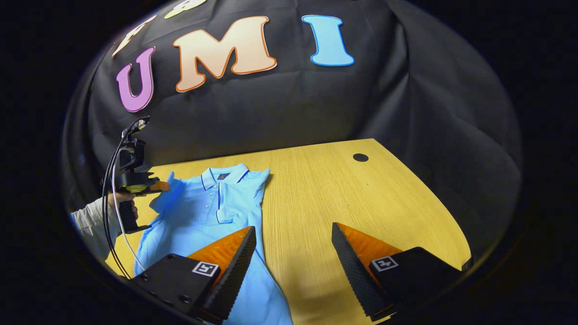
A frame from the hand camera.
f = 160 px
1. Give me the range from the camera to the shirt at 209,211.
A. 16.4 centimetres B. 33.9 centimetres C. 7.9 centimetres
B
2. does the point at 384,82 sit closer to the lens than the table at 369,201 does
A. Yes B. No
B
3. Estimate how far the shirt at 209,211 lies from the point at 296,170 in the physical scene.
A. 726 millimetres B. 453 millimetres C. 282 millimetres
C
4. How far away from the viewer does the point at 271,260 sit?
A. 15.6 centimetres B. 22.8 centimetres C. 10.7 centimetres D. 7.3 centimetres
B
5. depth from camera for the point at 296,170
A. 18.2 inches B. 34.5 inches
A
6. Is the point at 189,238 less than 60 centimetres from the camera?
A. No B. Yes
B
